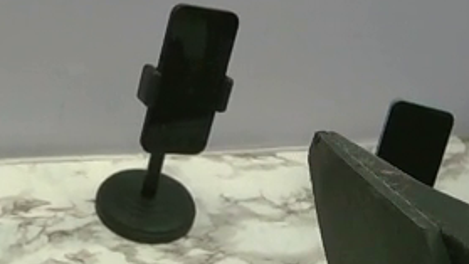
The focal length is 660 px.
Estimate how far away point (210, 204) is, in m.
0.770
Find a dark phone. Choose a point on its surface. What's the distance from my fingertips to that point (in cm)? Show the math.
Where the fingertips would meet: pixel (122, 150), depth ≈ 14.9 cm
Dark phone: pixel (417, 130), depth ≈ 71.8 cm
Forward = object depth - fingertip depth = 71.8 - 14.9 = 56.9 cm
Right of the fingertips ≈ 29.9 cm
Down from the fingertips ≈ 5.1 cm
Straight-line distance = √(forward² + right² + down²) = √(56.9² + 29.9² + 5.1²) = 64.5 cm
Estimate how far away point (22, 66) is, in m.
0.735
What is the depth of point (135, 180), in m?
0.752
